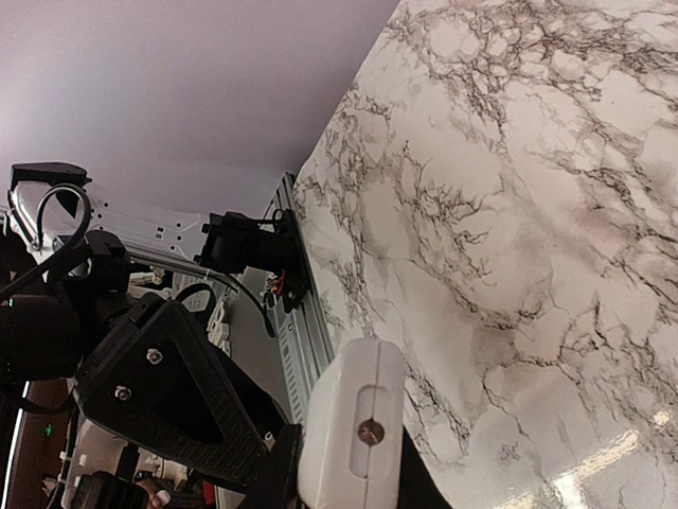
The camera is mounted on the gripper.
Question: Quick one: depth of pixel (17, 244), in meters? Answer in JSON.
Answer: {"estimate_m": 0.729}

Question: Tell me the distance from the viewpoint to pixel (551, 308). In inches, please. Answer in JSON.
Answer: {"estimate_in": 8.0}

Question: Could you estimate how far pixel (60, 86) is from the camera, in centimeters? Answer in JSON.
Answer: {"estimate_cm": 49.6}

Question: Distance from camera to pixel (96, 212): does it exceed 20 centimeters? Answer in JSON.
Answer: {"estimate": true}

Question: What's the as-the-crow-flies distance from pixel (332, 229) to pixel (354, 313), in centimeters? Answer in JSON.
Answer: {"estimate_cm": 14.1}

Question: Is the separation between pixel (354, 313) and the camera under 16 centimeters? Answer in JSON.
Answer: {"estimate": false}

